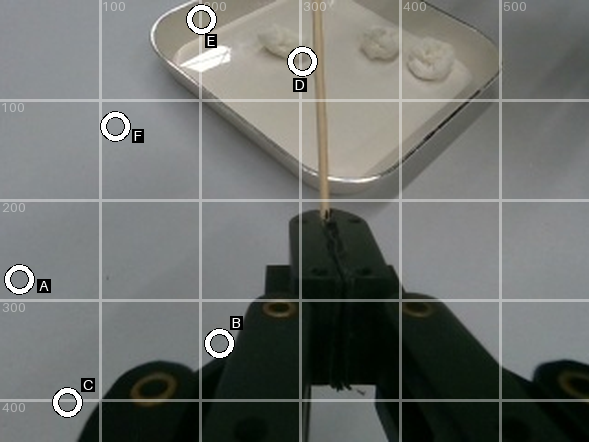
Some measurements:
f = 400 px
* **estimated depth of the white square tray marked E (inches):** 8.8
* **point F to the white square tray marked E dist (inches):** 3.3
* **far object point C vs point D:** point D
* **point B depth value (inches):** 5.5
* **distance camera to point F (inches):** 7.4
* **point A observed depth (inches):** 5.7
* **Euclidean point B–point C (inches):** 2.0
